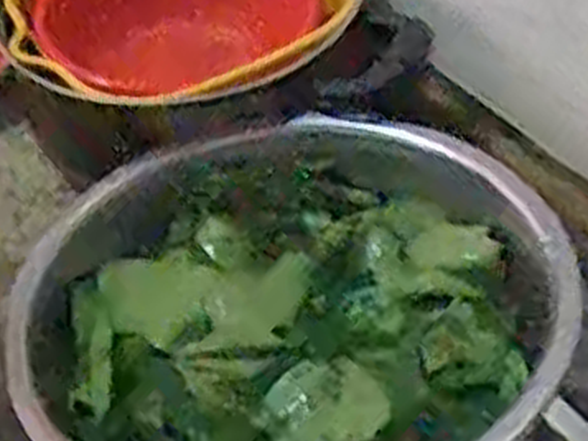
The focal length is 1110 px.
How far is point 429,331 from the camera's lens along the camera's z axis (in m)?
0.57

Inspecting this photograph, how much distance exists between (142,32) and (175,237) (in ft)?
0.79

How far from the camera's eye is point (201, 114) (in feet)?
2.13

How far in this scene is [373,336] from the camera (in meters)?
0.56

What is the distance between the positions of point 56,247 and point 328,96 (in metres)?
0.18

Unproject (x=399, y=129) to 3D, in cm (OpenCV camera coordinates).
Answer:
(6.1, -5.4, 65.2)

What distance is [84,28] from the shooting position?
773 millimetres

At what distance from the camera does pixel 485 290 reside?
58.1 centimetres

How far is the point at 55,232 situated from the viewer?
608mm

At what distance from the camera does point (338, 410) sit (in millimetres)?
528

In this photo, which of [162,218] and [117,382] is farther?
[162,218]

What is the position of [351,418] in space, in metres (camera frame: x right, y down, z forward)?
(0.026, 0.091, 0.523)

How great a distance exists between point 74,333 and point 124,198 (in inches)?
3.47

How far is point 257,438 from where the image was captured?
52.6cm

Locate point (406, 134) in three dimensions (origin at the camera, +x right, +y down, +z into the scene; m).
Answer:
(0.065, -0.051, 0.650)

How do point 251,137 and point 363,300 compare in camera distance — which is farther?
point 251,137

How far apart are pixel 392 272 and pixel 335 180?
7.2cm

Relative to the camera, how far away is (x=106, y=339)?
0.57m

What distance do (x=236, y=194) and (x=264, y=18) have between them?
0.25 m

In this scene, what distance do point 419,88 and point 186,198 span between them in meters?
0.15
